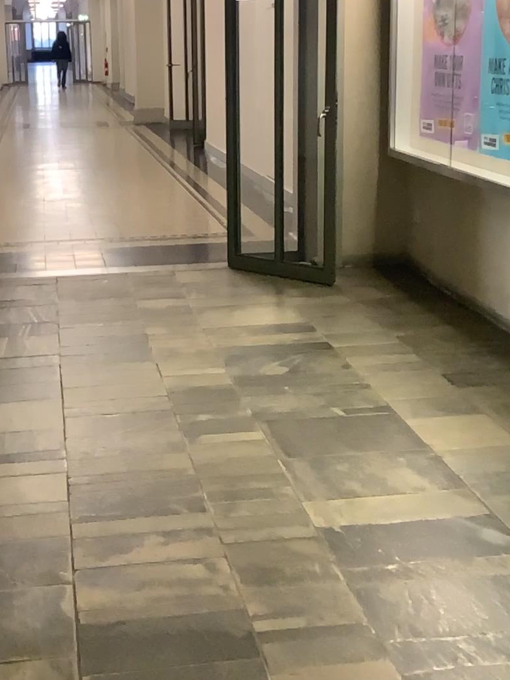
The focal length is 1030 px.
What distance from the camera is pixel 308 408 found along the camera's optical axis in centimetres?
431

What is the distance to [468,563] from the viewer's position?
10.2 ft

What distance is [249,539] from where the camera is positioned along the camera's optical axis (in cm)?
323

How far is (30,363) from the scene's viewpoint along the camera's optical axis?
191 inches

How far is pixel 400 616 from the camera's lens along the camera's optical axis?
9.29 ft

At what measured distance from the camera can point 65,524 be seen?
3.30 metres

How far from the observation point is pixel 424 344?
507 centimetres

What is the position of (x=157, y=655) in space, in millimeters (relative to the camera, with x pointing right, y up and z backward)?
(-245, -779, -2639)

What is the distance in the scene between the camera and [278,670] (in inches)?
102

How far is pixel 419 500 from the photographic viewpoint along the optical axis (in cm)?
350
